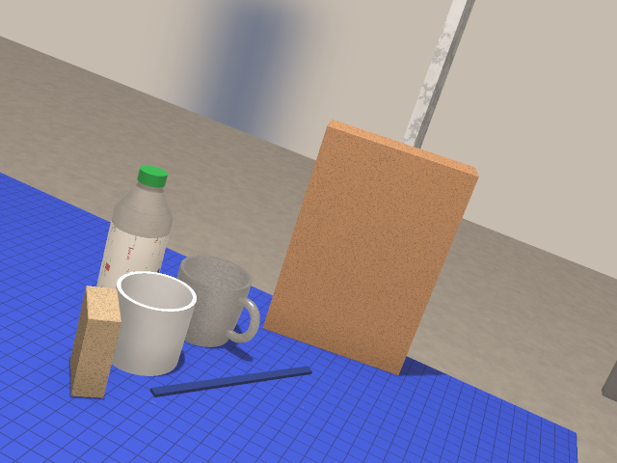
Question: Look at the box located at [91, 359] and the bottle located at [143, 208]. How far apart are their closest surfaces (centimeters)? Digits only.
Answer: 9.6

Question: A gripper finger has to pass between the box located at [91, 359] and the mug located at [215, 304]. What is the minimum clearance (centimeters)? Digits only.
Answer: 9.6

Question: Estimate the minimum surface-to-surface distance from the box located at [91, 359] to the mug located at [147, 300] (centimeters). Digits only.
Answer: 0.6

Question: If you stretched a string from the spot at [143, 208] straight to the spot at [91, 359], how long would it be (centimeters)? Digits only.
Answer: 18.4

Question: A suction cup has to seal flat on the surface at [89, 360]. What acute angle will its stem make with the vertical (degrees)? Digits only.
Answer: 90

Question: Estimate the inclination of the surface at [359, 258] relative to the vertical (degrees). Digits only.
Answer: 0

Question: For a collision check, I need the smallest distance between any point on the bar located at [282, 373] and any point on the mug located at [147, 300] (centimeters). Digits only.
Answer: 2.1

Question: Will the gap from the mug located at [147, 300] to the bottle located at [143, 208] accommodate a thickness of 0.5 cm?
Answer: yes

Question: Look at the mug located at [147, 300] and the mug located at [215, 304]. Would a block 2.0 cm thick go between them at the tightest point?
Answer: no

